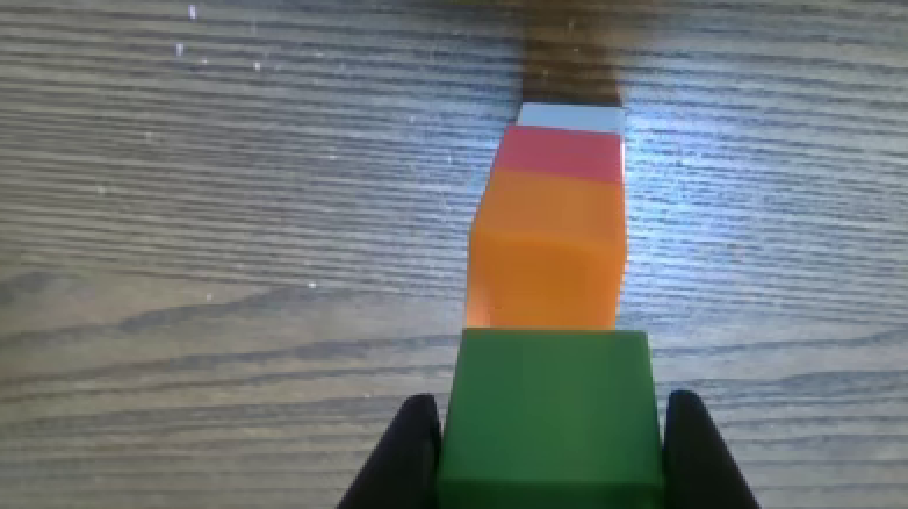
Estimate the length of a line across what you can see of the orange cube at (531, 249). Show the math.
Actual span ~ 2.5 cm
Edge pixels: (472, 246), (626, 254)
Span in pixels = sqrt((626 - 472)**2 + (254 - 246)**2) = 154 px
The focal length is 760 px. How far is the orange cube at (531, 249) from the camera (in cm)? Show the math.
Depth = focal length * actual span / span in pixels = 760 * 2.5 / 154 = 12.3 cm
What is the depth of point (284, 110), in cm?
19.9
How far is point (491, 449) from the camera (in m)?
0.09
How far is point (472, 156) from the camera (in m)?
0.20
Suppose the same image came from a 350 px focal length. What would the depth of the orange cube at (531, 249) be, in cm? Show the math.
Depth = focal length * actual span / span in pixels = 350 * 2.5 / 154 = 5.7 cm
